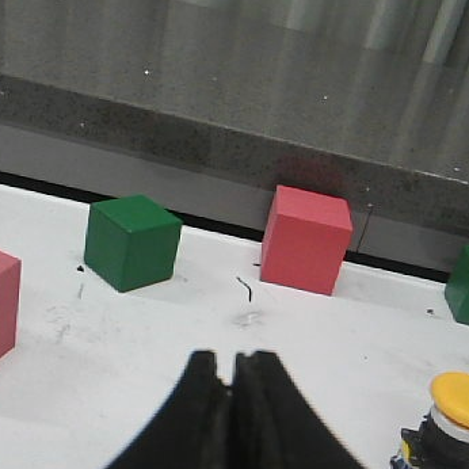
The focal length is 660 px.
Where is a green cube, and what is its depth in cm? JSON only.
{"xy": [133, 236], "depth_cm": 44.5}
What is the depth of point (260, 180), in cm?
56.2
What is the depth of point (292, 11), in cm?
109.1
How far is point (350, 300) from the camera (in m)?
0.528
